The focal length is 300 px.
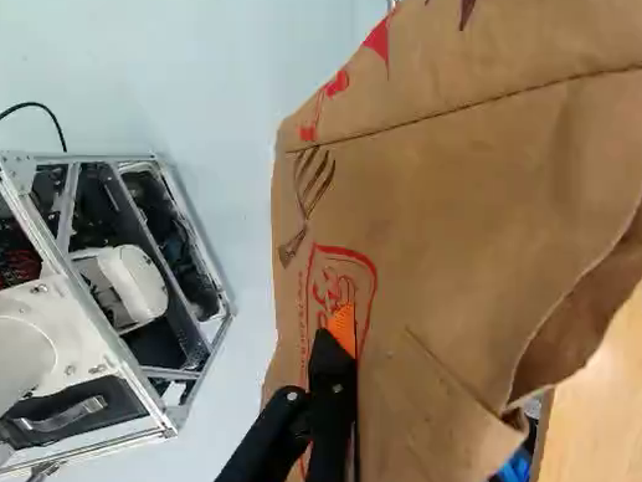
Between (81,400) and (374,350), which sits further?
(81,400)

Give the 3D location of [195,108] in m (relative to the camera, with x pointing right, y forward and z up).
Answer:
(-0.348, 0.927, 0.368)

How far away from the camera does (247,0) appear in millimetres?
843

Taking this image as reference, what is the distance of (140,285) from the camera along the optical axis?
2.089 feet

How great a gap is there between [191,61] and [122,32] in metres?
0.18

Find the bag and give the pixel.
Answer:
(494,210)

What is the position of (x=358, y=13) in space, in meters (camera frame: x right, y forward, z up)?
(0.104, 0.844, 0.605)

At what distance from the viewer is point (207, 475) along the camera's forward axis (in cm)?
135.3

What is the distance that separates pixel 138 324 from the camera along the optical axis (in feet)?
2.18

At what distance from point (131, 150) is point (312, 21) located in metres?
0.63

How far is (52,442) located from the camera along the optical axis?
23.96 inches

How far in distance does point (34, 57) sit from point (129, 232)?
59.3 centimetres

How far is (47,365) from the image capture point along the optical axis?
49.5 cm

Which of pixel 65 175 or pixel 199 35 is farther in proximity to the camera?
pixel 199 35

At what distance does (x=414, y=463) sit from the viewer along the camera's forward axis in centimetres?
7.7

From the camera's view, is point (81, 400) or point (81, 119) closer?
point (81, 400)

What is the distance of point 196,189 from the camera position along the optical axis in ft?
3.28

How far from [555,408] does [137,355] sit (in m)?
0.80
